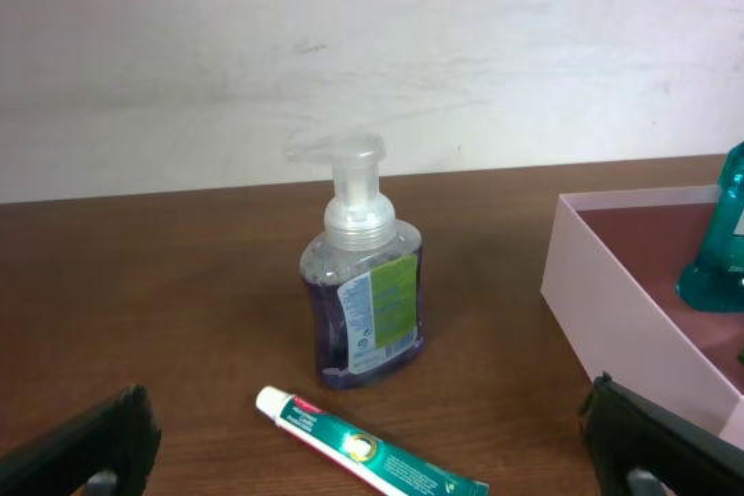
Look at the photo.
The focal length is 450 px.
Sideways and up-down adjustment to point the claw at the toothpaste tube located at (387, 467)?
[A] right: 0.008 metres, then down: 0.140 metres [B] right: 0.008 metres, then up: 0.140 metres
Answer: [A] right: 0.008 metres, then down: 0.140 metres
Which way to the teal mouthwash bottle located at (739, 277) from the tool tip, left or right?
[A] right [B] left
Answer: [A] right
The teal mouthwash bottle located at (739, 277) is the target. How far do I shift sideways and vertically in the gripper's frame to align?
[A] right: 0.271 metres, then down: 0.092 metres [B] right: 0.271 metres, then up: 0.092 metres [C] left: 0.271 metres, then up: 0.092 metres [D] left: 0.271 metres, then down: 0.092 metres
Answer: [A] right: 0.271 metres, then down: 0.092 metres
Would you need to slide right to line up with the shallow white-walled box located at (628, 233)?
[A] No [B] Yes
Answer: [B] Yes
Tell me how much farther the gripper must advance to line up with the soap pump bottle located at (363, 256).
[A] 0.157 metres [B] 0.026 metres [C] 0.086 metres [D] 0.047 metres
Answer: [A] 0.157 metres
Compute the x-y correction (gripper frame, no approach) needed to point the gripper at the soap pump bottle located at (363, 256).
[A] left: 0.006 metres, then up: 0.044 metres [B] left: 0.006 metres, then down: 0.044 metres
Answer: [B] left: 0.006 metres, then down: 0.044 metres
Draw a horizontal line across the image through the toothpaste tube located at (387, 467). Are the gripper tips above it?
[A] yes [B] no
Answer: [A] yes
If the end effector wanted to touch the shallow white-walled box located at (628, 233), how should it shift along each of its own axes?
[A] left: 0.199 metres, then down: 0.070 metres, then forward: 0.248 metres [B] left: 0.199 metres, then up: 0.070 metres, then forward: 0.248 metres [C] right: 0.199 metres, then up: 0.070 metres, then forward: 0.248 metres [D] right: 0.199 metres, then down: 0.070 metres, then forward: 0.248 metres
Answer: [D] right: 0.199 metres, then down: 0.070 metres, then forward: 0.248 metres
